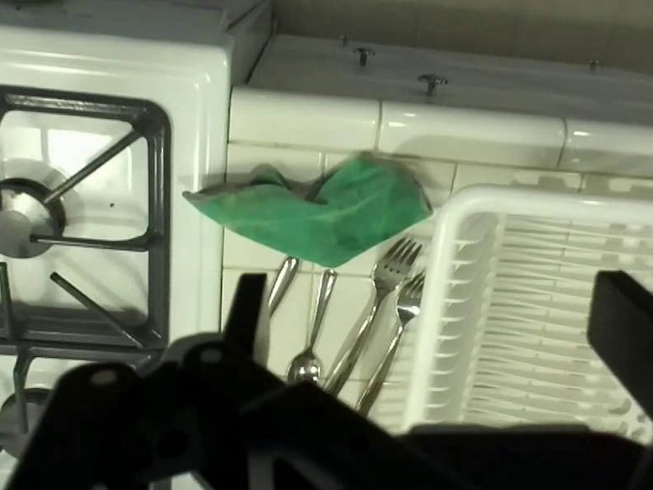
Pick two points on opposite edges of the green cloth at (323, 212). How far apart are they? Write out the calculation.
Real size ~ 16.3 cm
Opposite edges: (225, 226), (428, 199)
Size in the image = sqrt((428 - 225)**2 + (226 - 199)**2) = 205 px
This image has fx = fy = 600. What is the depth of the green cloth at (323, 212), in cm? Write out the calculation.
Depth = focal length * real size / size in the image = 600 * 16.3 / 205 = 47.7 cm
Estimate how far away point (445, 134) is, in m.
0.48
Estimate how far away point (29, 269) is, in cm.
56.4
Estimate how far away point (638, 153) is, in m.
0.48
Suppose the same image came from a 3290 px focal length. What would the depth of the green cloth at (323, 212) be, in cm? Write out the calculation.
Depth = focal length * real size / size in the image = 3290 * 16.3 / 205 = 261.6 cm
